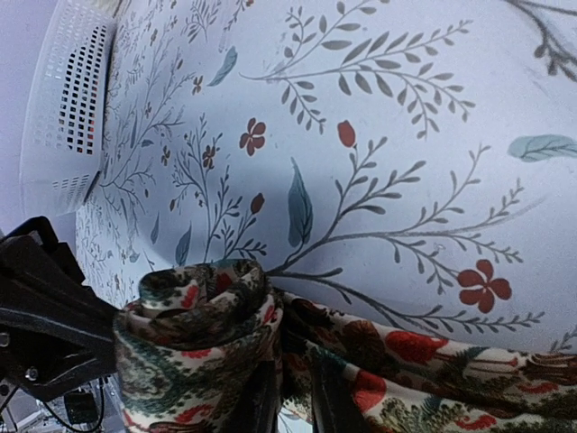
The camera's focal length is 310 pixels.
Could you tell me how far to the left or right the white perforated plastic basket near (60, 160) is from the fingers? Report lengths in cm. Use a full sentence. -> I need to move sideways to line up with the white perforated plastic basket near (60, 160), and the move is 26 cm left.
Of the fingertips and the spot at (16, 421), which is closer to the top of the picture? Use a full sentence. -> The fingertips are closer to the top edge than the spot at (16, 421).
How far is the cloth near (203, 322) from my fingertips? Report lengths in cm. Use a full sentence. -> The separation between the fingertips and the cloth near (203, 322) measures 4 cm.
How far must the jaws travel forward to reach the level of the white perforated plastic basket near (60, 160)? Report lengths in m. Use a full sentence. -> In the pointing direction, the distance still to close between the jaws and the white perforated plastic basket near (60, 160) is 0.22 m.
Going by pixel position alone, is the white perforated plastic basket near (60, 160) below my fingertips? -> No.
